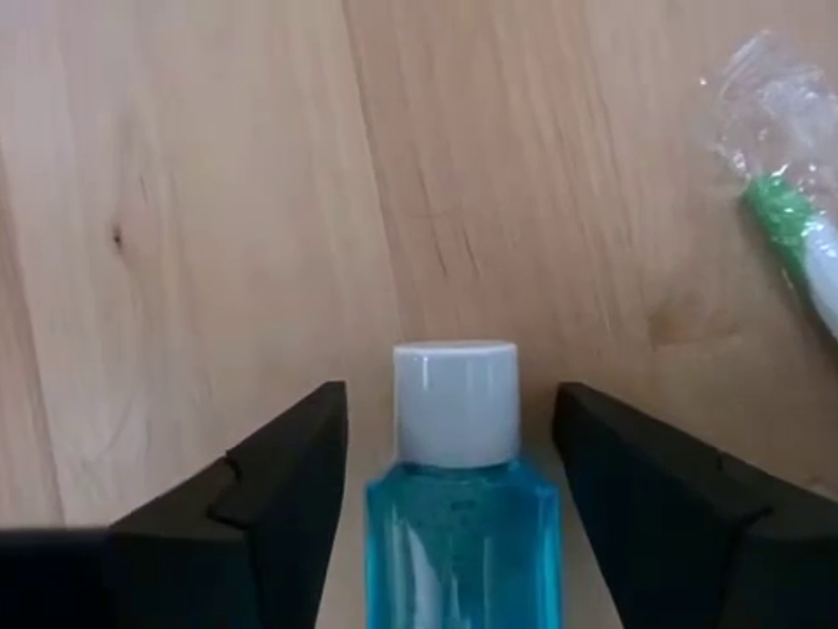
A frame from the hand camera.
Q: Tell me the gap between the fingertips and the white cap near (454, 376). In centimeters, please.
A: My estimate: 2.0 cm.
